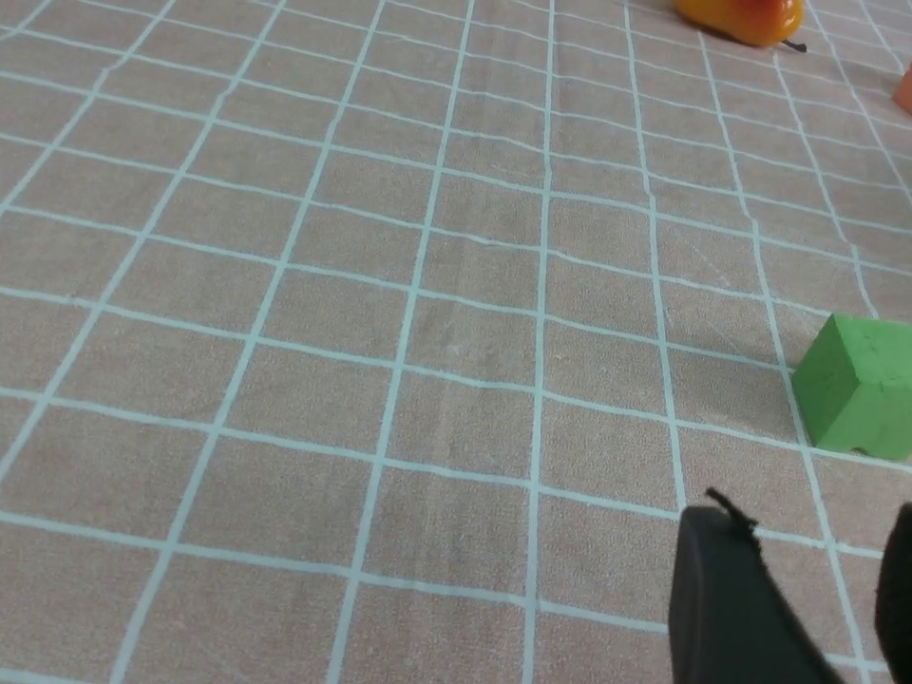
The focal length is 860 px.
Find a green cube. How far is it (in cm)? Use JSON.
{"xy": [872, 398], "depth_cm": 25.9}
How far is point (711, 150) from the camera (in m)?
0.420
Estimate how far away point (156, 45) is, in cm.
38.2
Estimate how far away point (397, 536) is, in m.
0.228
